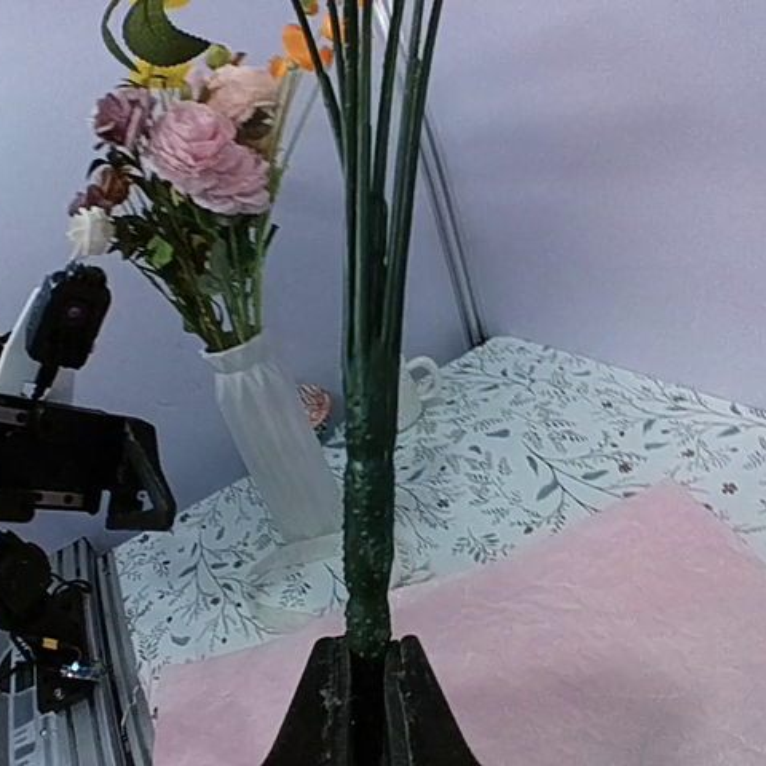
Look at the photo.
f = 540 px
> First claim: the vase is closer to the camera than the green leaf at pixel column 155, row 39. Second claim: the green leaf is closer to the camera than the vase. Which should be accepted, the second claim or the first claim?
the second claim
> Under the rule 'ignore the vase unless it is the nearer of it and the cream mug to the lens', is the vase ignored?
no
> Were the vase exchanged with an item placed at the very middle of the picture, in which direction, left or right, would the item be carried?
left
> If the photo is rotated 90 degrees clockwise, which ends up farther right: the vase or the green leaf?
the green leaf
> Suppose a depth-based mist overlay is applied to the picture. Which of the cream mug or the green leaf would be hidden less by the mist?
the green leaf
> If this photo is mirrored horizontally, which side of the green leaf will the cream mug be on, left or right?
left
